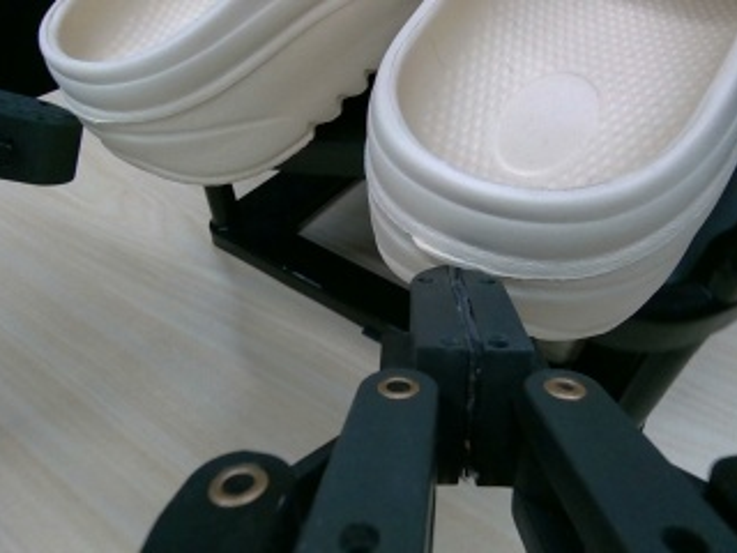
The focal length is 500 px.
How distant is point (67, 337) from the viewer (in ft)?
0.911

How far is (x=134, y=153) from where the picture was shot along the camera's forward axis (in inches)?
6.71

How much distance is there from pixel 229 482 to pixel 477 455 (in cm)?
3.9

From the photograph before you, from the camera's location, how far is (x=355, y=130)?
0.199 m

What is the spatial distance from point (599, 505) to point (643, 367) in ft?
0.516

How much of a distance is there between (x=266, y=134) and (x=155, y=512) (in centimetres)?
16.0

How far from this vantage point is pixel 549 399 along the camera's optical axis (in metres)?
0.067

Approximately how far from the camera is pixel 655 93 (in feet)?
0.420

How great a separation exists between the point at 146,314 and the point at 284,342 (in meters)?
0.081

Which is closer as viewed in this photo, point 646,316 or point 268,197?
point 646,316

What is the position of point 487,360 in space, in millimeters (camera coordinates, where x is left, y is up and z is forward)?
(-18, -13, 76)

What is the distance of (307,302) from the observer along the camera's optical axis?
0.290 m

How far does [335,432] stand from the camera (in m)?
0.235

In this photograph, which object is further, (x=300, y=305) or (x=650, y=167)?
(x=300, y=305)

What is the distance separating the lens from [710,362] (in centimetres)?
25.5

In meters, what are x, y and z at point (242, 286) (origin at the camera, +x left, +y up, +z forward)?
(0.073, -0.006, 0.300)

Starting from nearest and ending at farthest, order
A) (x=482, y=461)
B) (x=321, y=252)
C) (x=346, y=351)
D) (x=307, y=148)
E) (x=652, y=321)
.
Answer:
(x=482, y=461) → (x=652, y=321) → (x=307, y=148) → (x=346, y=351) → (x=321, y=252)

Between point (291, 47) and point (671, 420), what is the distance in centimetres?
23.5

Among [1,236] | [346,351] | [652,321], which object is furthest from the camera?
[1,236]

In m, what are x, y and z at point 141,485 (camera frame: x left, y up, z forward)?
(0.096, -0.089, 0.222)

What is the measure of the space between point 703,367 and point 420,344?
0.246 meters

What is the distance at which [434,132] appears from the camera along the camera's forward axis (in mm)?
147

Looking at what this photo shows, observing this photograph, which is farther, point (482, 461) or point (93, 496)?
point (93, 496)
